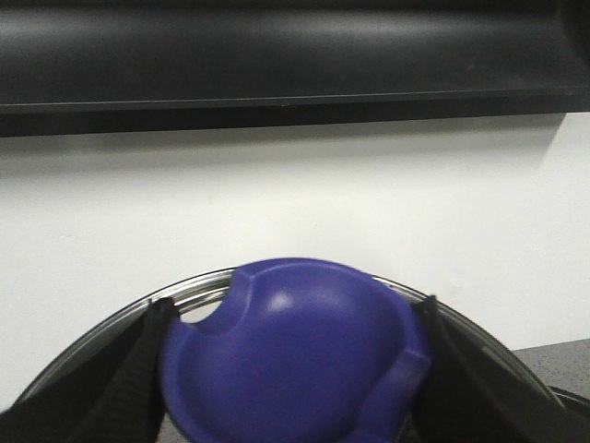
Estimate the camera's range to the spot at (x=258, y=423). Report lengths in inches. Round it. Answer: 4 inches
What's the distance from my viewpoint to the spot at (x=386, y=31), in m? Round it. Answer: 0.38 metres
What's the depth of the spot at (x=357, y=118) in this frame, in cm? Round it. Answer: 36 centimetres
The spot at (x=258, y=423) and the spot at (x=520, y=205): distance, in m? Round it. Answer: 0.48 metres
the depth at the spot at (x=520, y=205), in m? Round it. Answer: 0.50 metres
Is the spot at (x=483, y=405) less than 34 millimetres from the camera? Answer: Nope
